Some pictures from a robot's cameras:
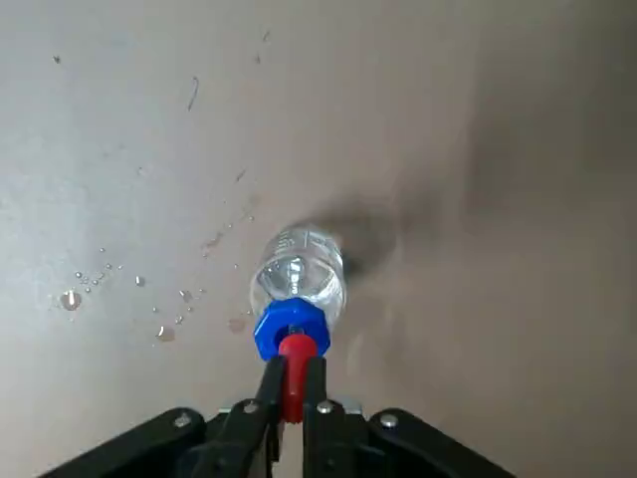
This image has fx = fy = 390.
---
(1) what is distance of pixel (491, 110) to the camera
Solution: Approximately 24.7 centimeters
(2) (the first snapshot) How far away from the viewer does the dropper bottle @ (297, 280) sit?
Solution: Approximately 20.3 centimeters
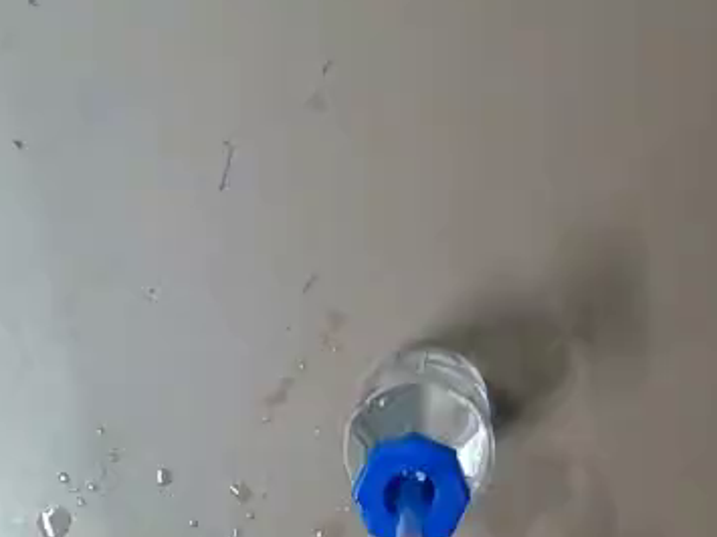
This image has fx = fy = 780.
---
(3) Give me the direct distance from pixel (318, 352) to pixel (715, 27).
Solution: Approximately 21.1 centimeters
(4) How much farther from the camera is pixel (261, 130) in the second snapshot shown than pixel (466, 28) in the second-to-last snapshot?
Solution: 10.2 centimeters
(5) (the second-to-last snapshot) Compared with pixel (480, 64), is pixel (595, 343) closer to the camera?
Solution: Nope
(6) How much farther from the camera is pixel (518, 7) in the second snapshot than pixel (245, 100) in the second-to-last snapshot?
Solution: 7.3 centimeters
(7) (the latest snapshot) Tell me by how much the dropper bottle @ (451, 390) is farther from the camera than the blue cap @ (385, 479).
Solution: Approximately 5.3 centimeters
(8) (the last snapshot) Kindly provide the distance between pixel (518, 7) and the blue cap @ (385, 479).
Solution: Approximately 19.6 centimeters
